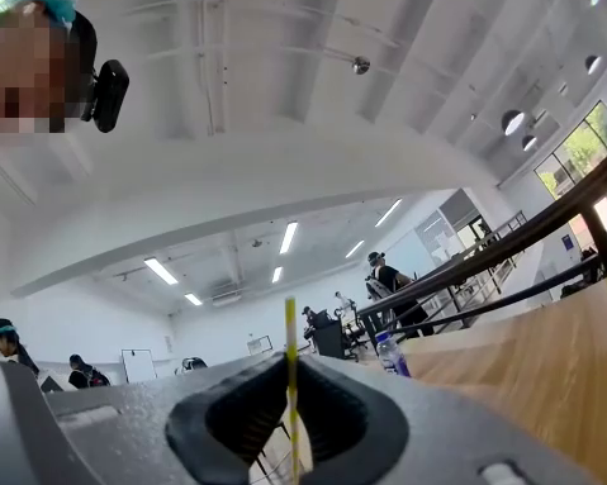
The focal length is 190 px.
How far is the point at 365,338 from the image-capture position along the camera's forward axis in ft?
15.159

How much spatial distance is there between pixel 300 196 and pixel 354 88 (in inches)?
90.15

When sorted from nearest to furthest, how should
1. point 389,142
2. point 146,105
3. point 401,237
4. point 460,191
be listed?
point 146,105 < point 389,142 < point 460,191 < point 401,237

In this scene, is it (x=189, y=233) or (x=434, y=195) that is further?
(x=434, y=195)

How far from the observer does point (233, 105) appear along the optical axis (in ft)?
6.809

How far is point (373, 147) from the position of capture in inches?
110.83

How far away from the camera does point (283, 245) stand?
13.713 feet

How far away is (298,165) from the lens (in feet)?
7.089

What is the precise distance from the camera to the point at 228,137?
2126 millimetres

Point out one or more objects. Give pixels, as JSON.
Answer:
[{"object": "straw", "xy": [290, 372]}]

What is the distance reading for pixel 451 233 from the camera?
4500 mm

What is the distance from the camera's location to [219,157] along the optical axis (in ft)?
6.353

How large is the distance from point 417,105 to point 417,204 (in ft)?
9.081

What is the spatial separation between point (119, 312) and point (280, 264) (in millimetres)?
4312

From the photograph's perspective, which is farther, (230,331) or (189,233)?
(230,331)

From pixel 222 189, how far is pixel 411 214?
540.4cm

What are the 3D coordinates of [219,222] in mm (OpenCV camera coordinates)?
(-746, -191, 1621)

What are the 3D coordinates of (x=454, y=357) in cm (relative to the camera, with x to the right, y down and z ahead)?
(52.5, 37.7, 49.9)
